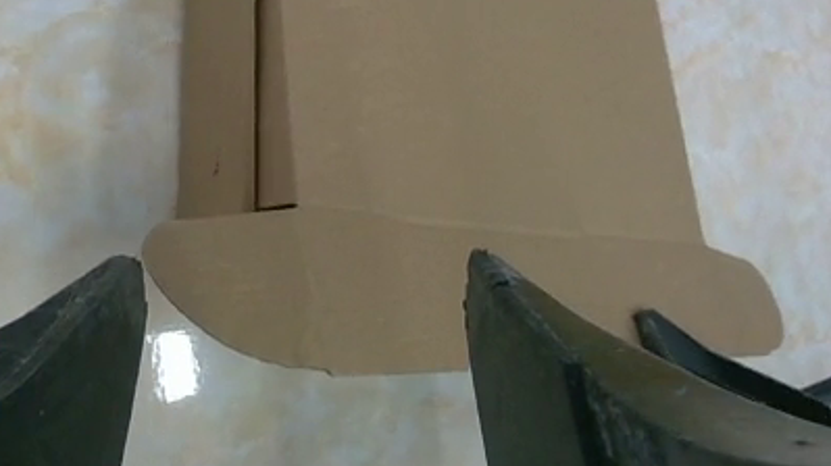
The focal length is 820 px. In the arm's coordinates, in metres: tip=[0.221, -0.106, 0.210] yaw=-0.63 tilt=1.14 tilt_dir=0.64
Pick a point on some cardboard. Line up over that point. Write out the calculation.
Cardboard: pixel (425, 65)
Going straight down, the gripper lands at: (30, 295)
Offset right in the image ≈ 0.147 m
Offset up in the image ≈ 0.100 m
Image right, in the arm's axes = (cos(yaw), sin(yaw)) = (cos(-0.63), sin(-0.63)) = (0.808, -0.589)
Image up, in the arm's axes = (-sin(yaw), cos(yaw)) = (0.589, 0.808)
Move = offset right × image right + offset up × image up = 0.147 × (0.808, -0.589) + 0.100 × (0.589, 0.808) = (0.178, -0.006) m
Target = tip + move = (0.221, -0.106) + (0.178, -0.006) = (0.399, -0.112) m
Length of the move = √(0.178² + (-0.006)²) = 0.178 m
Lined up already (within 0.02 m)? 0.178 ≥ 0.02, so no
